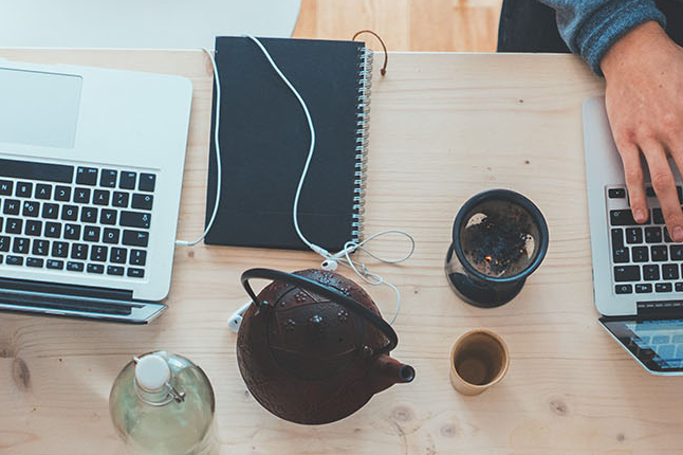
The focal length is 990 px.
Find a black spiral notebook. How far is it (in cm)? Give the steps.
Position in the image: (287, 140)
Edges: (278, 247), (299, 38)
Span in the image = sqrt((299 - 278)^2 + (247 - 38)^2) = 210 px
True span: about 19.4 cm
Distance = focal length * true span / span in the image = 990 * 19.4 / 210 = 91.5 cm
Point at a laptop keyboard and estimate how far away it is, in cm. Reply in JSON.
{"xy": [10, 213], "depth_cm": 88.6}
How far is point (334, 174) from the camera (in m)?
0.92
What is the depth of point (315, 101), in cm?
92.7
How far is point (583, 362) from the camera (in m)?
0.90
